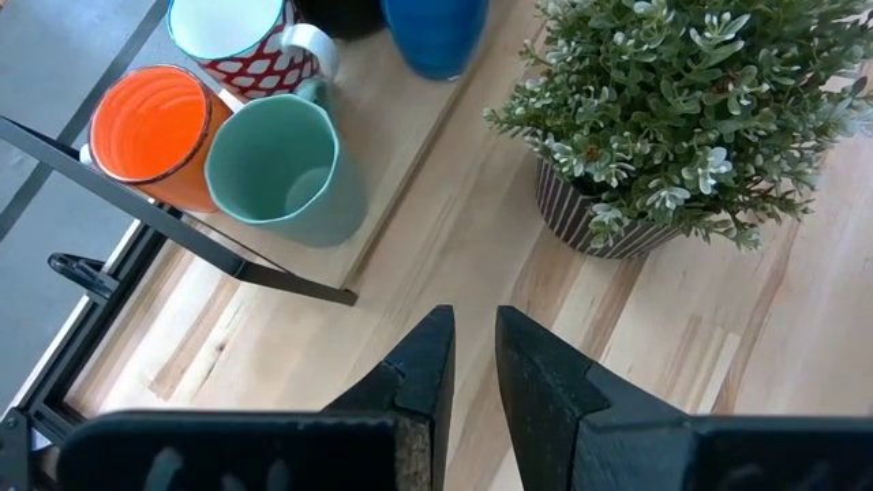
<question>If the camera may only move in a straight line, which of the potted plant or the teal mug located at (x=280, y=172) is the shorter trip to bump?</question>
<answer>the potted plant</answer>
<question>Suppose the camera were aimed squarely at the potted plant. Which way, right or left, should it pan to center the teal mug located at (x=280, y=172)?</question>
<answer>left</answer>
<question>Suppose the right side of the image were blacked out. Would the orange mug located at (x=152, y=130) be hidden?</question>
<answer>no</answer>
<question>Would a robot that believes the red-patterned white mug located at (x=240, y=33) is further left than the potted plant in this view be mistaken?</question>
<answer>no</answer>
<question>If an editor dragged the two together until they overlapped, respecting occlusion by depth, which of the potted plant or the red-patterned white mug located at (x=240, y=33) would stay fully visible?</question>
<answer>the potted plant</answer>
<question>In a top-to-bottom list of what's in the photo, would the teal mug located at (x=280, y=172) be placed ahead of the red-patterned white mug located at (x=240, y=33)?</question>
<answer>no</answer>
